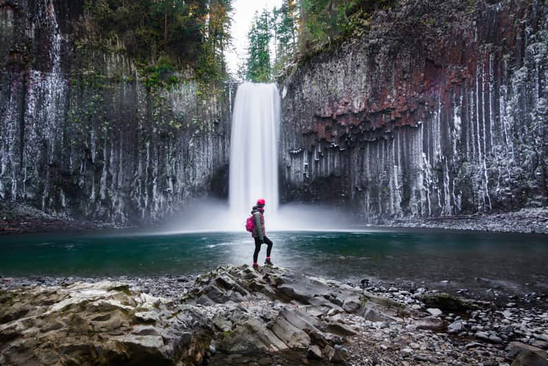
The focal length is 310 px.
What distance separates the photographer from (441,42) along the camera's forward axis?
23749 millimetres

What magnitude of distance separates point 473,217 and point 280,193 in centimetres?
1461

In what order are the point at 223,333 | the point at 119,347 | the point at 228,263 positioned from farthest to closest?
1. the point at 228,263
2. the point at 223,333
3. the point at 119,347

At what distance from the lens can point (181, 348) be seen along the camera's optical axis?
3.40 metres

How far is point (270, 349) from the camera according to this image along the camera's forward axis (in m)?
3.87

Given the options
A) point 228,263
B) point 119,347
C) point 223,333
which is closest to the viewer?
point 119,347

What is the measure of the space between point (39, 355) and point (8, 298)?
1357mm

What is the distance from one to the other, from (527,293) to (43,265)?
13177mm

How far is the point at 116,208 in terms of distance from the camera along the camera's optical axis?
82.2 feet

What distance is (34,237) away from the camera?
1757cm

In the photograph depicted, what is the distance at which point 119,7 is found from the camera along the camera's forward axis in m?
26.3

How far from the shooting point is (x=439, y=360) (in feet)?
11.8

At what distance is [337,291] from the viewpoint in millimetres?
6131

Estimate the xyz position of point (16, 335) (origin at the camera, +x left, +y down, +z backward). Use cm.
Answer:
(263, 156, -300)

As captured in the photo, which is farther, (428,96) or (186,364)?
(428,96)

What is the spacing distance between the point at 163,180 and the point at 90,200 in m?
6.00

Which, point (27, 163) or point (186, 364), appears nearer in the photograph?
point (186, 364)

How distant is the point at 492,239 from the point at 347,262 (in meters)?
8.65

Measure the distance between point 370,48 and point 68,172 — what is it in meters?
26.2

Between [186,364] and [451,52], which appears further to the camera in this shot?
[451,52]

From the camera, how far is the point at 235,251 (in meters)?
13.3

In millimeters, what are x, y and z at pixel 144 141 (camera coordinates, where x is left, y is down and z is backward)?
(11134, -3504, -26238)

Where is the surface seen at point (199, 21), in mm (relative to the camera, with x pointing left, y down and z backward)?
(6903, -14670, -28488)
